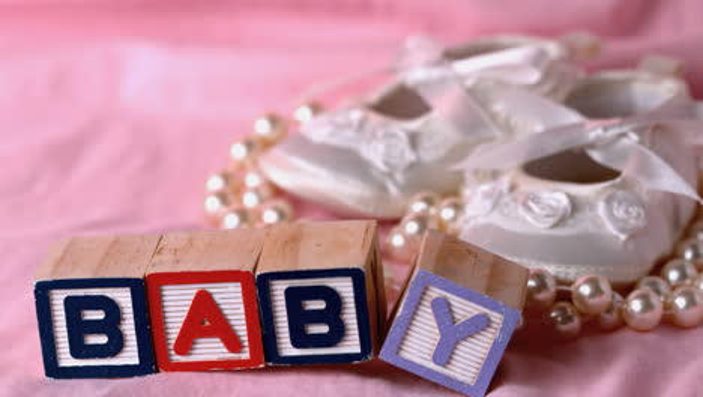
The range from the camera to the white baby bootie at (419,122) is 50 cm.
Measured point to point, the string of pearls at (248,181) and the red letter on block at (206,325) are 13 cm apart.
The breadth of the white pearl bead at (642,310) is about 1 cm.
